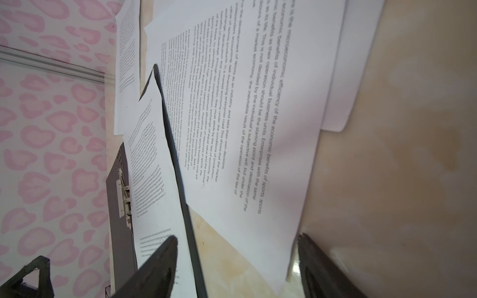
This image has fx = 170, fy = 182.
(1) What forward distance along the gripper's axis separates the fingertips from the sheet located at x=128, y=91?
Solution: Estimated 324 millimeters.
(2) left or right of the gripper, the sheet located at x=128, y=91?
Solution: I'd say left.
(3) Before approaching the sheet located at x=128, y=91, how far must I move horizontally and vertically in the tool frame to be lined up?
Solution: Go 236 millimeters left and 28 millimeters up.
